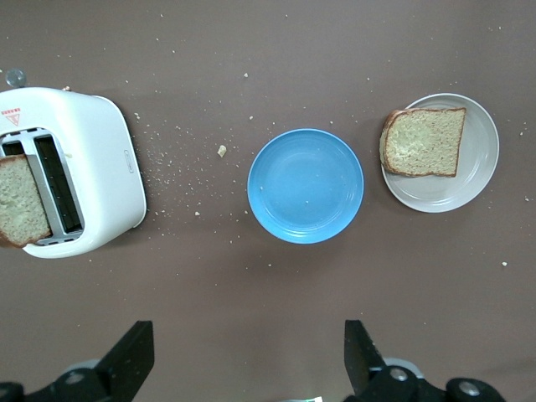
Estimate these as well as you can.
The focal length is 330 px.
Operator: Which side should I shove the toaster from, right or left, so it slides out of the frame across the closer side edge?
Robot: right
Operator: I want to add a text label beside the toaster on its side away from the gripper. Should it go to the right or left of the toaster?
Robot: left
